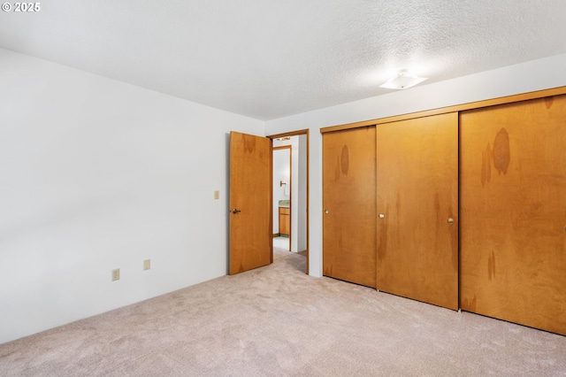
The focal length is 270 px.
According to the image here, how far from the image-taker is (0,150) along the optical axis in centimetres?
207

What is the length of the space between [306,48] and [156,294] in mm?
2948

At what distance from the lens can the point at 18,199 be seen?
2.14 m

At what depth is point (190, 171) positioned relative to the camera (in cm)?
338

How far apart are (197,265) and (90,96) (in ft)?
7.19

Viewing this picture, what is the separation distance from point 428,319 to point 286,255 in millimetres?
2765

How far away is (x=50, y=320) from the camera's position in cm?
228

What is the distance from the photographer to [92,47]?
2068 millimetres

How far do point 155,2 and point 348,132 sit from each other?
8.16ft

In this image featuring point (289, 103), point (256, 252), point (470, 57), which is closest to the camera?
point (470, 57)

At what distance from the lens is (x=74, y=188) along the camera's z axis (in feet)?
7.99

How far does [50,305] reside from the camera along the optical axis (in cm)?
228

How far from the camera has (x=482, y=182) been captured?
2.52 metres

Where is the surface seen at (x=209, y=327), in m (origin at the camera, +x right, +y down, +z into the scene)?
(-0.64, 1.20, 2.30)

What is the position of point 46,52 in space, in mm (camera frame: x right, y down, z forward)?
(-1904, -1093, 2145)

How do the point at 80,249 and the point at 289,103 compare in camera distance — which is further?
the point at 289,103

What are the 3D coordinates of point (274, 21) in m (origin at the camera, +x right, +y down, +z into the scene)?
(-0.06, -1.10, 1.75)

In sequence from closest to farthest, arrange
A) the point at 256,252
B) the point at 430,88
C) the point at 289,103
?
the point at 430,88, the point at 289,103, the point at 256,252

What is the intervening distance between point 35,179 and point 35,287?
2.94 feet

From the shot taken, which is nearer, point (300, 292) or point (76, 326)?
point (76, 326)

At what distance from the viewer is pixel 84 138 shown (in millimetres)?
2494

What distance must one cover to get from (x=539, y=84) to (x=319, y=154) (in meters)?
2.23

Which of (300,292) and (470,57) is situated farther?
(300,292)
